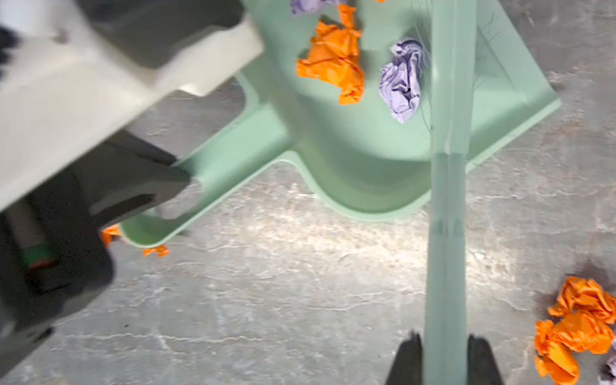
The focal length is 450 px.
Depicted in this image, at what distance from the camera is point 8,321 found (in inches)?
5.42

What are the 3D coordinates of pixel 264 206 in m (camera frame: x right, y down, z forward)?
(-0.023, 0.006, 0.291)

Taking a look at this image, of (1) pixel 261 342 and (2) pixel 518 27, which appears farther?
(1) pixel 261 342

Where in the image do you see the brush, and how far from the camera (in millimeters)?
(446, 211), 85 millimeters

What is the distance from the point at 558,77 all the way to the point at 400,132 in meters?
0.089

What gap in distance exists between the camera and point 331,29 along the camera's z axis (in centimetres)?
23.2

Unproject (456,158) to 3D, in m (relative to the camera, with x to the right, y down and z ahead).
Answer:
(0.030, -0.006, 0.088)

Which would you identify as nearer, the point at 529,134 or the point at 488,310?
the point at 529,134

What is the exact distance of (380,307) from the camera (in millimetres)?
280

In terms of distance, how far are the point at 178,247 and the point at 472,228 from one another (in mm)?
185

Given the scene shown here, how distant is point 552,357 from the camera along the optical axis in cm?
22.9

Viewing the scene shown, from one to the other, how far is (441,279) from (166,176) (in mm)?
162

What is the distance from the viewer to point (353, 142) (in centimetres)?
25.2

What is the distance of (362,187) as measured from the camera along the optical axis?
0.245 meters

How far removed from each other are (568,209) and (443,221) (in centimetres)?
17.4

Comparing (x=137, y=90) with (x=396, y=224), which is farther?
(x=396, y=224)

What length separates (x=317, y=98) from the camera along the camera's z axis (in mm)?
251

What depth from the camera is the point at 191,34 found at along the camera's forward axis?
126mm
